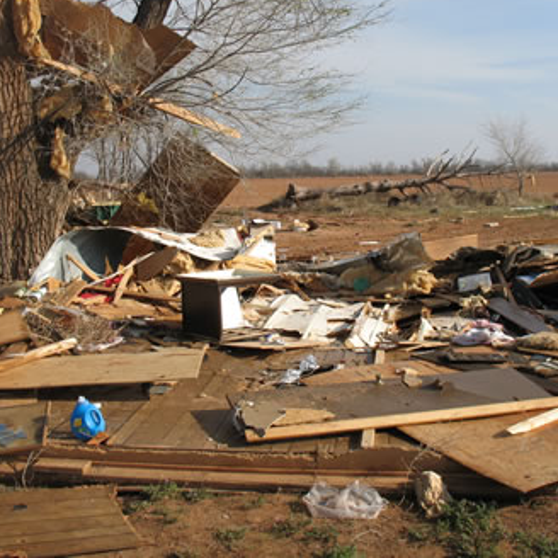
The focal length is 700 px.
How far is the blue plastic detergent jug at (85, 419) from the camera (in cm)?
459.8
